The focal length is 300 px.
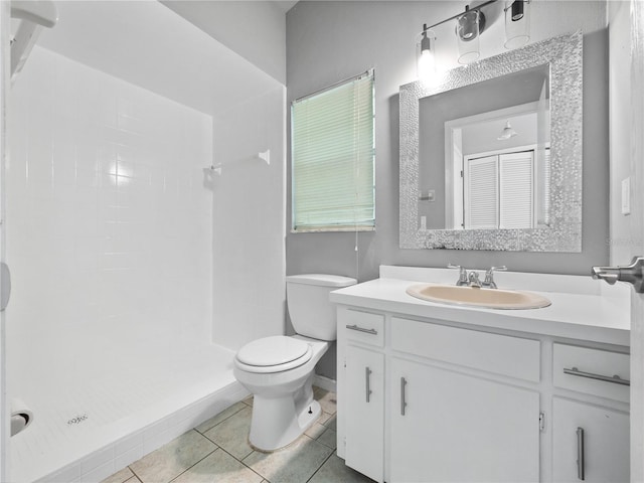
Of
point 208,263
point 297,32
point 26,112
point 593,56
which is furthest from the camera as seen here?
point 208,263

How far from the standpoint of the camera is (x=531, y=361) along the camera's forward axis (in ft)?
2.78

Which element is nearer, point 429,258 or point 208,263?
point 429,258

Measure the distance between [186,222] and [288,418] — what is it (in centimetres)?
170

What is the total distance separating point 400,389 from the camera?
42.4 inches

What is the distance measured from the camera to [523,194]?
1316mm

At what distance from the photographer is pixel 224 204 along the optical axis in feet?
8.21

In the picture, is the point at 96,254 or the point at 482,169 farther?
the point at 96,254

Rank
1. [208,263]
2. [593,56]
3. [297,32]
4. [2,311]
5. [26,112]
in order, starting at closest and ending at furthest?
[2,311] < [593,56] < [26,112] < [297,32] < [208,263]

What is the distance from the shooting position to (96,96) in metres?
1.94

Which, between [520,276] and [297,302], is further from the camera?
[297,302]

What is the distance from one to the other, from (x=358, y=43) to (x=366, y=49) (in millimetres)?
81

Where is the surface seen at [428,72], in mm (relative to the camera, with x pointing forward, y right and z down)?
(1526, 547, -869)

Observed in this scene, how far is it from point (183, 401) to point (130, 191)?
4.80ft

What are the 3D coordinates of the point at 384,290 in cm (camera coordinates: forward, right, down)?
(130, 28, 21)

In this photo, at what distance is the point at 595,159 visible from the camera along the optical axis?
1185 mm

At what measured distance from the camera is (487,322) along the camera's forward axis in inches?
35.3

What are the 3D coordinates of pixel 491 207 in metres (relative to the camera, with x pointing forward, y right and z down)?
(1.39, 0.80, -0.16)

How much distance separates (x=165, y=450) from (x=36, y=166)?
171cm

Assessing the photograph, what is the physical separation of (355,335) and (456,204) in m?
0.84

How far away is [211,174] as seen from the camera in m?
2.57

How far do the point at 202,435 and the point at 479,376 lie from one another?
138 cm

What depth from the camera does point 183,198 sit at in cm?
242
